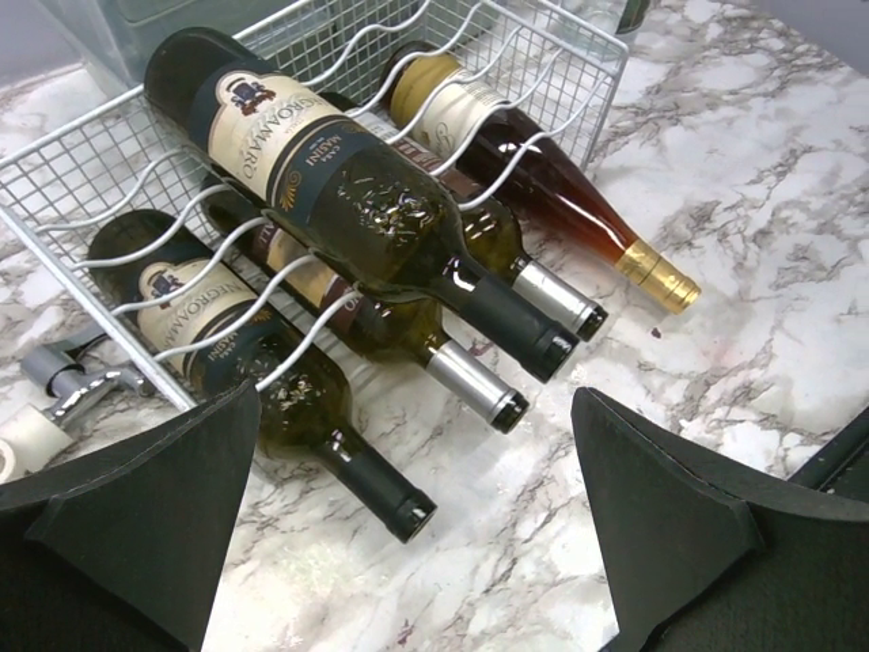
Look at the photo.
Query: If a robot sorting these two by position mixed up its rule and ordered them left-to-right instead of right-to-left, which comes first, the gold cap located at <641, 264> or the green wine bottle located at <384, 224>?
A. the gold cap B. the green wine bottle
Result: B
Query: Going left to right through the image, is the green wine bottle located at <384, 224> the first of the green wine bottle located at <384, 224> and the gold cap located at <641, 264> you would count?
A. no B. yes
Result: B
